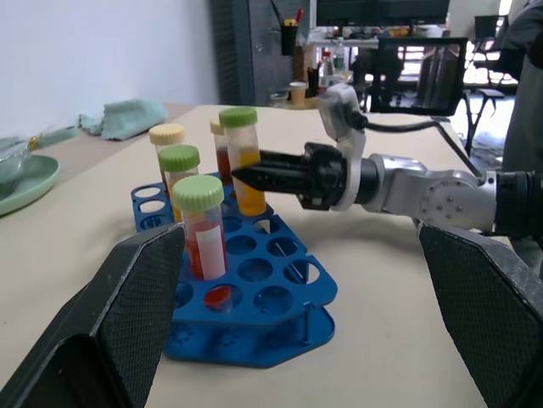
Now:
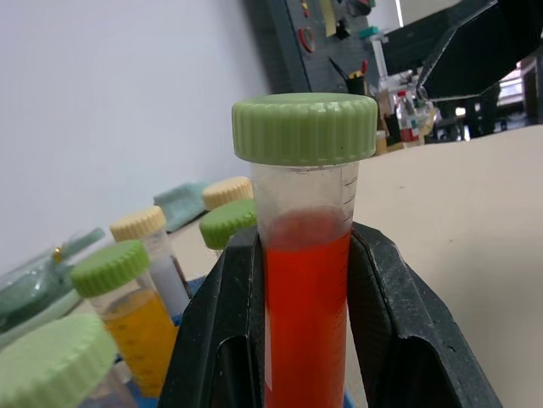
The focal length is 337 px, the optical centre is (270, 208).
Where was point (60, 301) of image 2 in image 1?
[38, 183]
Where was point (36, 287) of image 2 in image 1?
[17, 168]
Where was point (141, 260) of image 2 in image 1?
[194, 156]
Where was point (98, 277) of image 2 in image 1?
[173, 161]
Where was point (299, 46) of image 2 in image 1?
out of view
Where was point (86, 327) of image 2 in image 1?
[204, 179]
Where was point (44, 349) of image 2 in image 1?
[191, 184]
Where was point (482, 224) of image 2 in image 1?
hidden
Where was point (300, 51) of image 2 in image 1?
out of view
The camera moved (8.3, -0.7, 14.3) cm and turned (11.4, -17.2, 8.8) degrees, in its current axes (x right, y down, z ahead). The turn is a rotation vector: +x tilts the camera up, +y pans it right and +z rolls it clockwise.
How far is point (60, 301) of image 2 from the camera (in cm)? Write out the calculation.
Same point in image 1: (38, 183)
Lens distortion: small
With the camera's turn undone = (38, 183) rotated by (-11.4, 17.2, -8.8) degrees = (167, 274)
Parallax in x = 167 - 60 = 107 px
Pixels from centre = 167 - 270 = -103 px
Depth = (focal length × move right - pixels from centre × move ahead) / parallax = (337 × 8.3 - (-103) × 14.3) / 107 = (2797.1 - (-1472.9)) / 107 = 4270 / 107 = 39.9 cm
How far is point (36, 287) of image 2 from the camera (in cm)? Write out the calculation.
Same point in image 1: (17, 168)
Lens distortion: small
With the camera's turn undone = (17, 168) rotated by (-11.4, 17.2, -8.8) degrees = (150, 263)
Parallax in x = 150 - 36 = 114 px
Pixels from centre = 150 - 270 = -120 px
Depth = (focal length × move right - pixels from centre × move ahead) / parallax = (337 × 8.3 - (-120) × 14.3) / 114 = (2797.1 - (-1716)) / 114 = 4513.1 / 114 = 39.6 cm
